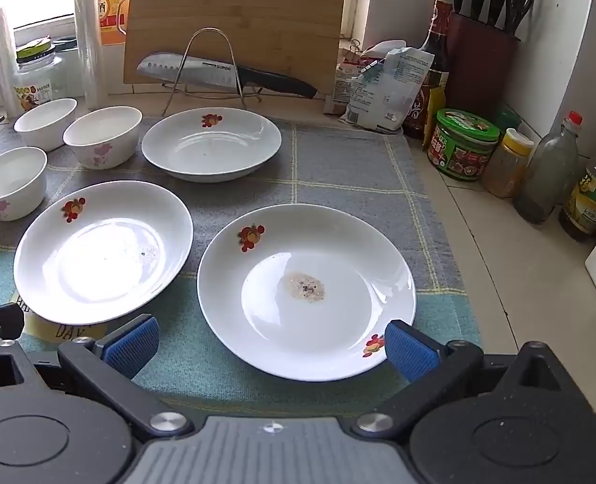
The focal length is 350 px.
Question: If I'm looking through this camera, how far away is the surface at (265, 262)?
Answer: approximately 32.5 cm

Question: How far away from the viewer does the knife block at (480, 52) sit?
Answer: approximately 45.5 cm

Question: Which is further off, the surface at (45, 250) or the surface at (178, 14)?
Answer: the surface at (178, 14)

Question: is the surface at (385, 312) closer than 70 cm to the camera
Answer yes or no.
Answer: yes

